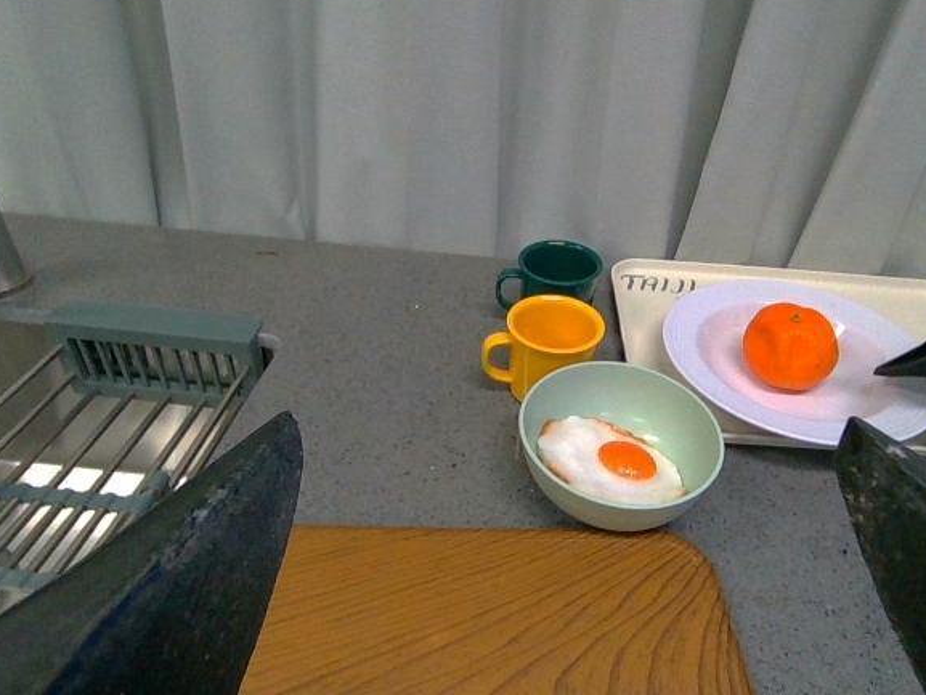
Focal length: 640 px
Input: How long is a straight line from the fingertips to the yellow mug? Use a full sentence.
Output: The straight-line distance between the gripper tips and the yellow mug is 43.1 cm.
